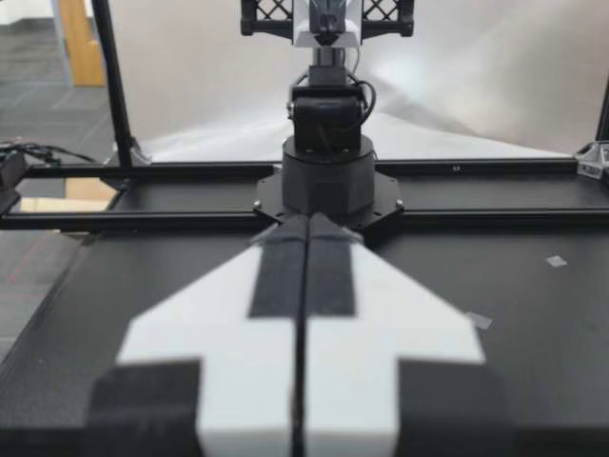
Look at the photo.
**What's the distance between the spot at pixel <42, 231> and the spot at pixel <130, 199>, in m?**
0.139 m

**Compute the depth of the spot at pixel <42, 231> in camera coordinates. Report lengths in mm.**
845 mm

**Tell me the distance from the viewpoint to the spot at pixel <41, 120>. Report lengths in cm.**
304.6 cm

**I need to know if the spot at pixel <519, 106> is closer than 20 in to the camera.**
nope

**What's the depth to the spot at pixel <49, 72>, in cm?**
391.0 cm

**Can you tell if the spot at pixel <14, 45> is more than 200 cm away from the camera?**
yep

